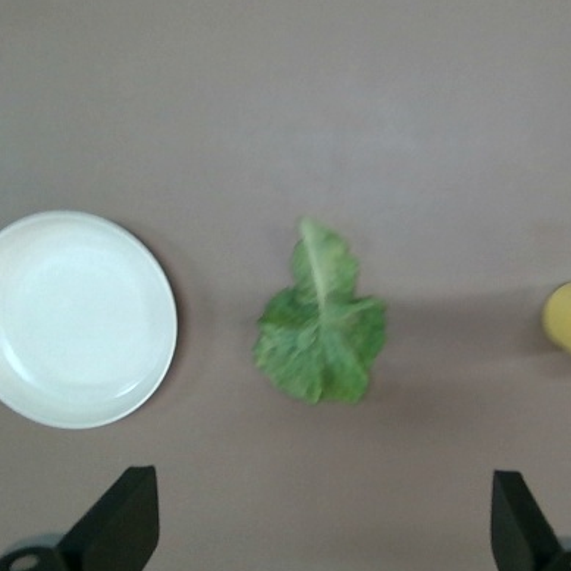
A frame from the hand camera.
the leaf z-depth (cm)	51.3
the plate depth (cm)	53.1
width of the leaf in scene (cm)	11.1
